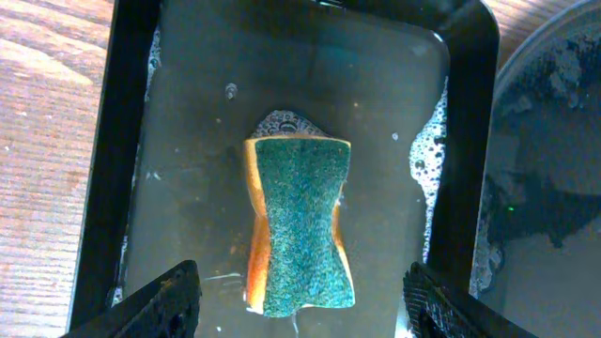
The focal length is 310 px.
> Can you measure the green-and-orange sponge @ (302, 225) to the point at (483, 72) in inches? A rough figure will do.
Around 5 inches
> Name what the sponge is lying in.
A dark rectangular tray
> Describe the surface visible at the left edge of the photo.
It is a light brown surface with a wood grain.
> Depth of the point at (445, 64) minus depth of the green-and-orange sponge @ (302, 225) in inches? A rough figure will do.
Around 2 inches
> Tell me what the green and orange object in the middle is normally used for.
It is normally used for scrubbing and wiping things clean, such as dishes.
